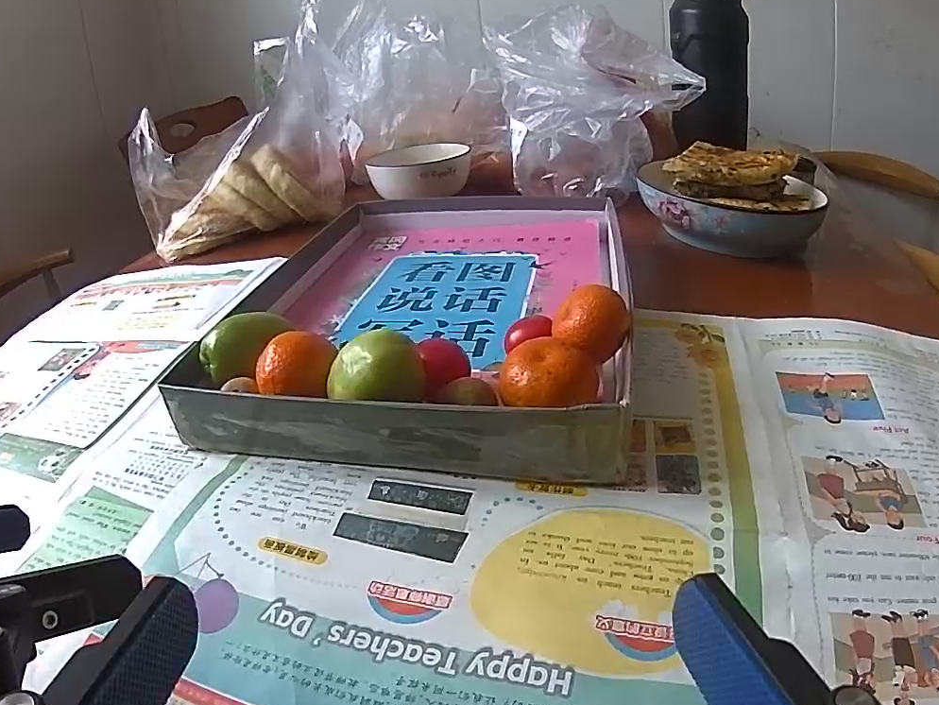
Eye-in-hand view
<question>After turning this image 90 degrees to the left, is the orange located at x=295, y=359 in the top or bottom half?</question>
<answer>bottom</answer>
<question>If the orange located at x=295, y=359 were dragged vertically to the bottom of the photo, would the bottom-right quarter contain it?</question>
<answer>no</answer>
